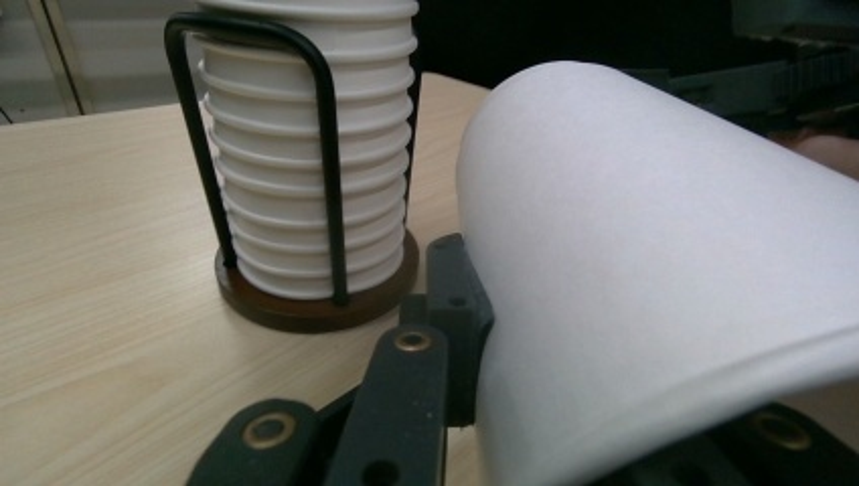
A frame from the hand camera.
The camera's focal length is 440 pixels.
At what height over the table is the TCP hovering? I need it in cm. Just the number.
8.3
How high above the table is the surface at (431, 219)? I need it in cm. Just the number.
0.0
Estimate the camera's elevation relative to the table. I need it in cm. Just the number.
15.1
